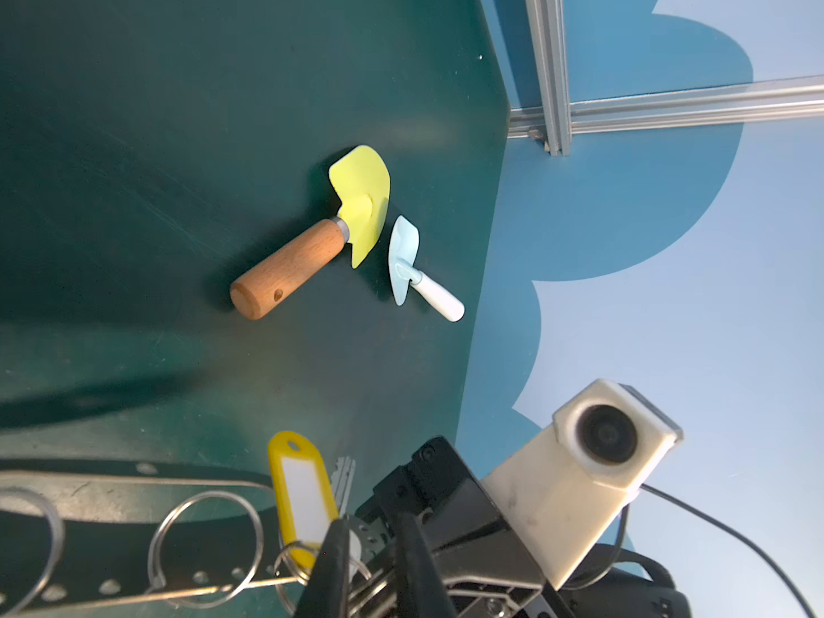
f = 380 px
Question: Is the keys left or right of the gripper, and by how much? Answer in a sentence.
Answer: The horizontal offset in the image from the tool tip to the keys is 23 millimetres to the left.

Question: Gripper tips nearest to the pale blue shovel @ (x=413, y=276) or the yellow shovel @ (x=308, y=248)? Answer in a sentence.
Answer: Of the pale blue shovel @ (x=413, y=276) and the yellow shovel @ (x=308, y=248), the one with less distance to the fingertips is the yellow shovel.

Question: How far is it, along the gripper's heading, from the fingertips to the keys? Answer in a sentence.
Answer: Counting only the direction the gripper points, the keys are ahead of the jaw tips by 31 millimetres.

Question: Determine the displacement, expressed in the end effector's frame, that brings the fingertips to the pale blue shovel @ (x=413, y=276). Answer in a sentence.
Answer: The TCP reaches the pale blue shovel @ (x=413, y=276) after a tool-frame translation of 44 millimetres to the right, 44 millimetres down and 284 millimetres forward.

